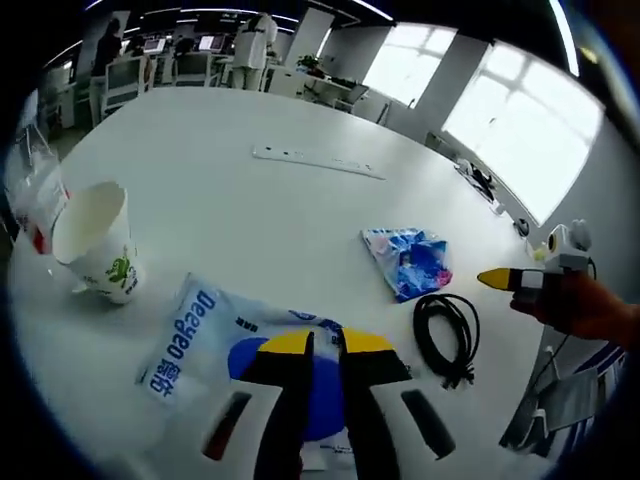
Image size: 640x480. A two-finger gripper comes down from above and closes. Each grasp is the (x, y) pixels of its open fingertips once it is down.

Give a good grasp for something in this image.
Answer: [[454, 341], [474, 343]]

